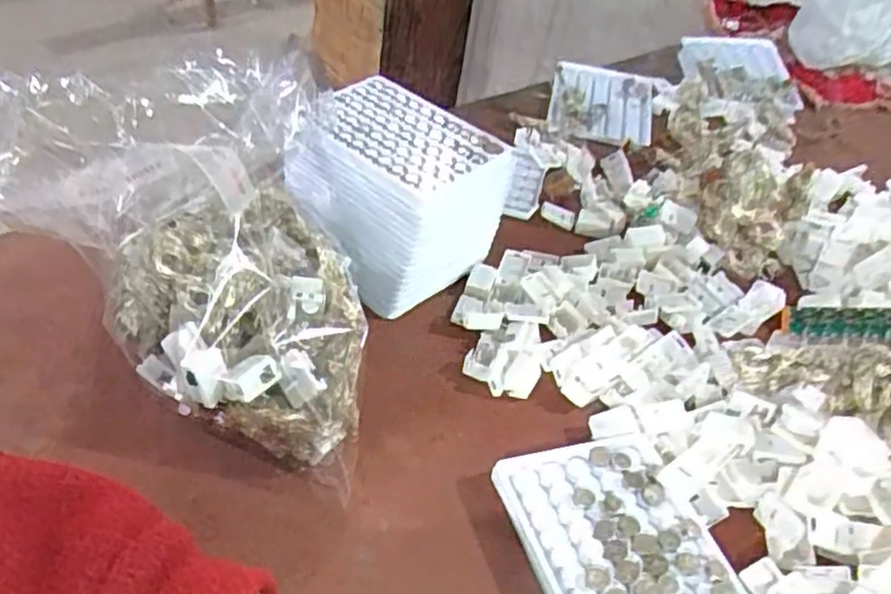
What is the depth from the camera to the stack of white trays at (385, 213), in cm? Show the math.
Opposite edges: (292, 146), (487, 254)
Real size across the view ≈ 15.3 cm
Size in pixels = √((487 - 292)² + (254 - 146)²) = 223 px
Focal length ≈ 700 px
Depth = focal length × real size / size in pixels = 700 × 15.3 / 223 = 48.0 cm
